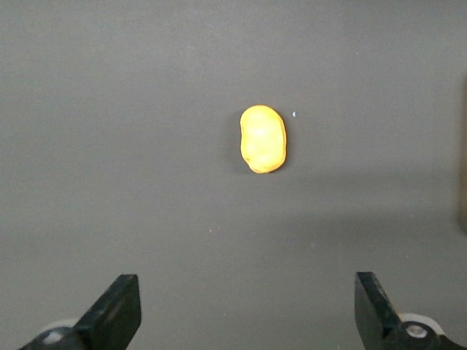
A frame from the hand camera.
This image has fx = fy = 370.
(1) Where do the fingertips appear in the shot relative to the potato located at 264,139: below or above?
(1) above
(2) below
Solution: (2) below
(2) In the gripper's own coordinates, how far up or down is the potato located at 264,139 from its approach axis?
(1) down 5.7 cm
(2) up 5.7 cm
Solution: (2) up 5.7 cm
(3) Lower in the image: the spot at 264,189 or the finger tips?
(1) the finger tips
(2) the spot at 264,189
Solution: (1) the finger tips
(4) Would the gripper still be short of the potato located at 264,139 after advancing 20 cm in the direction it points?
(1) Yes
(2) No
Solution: (1) Yes
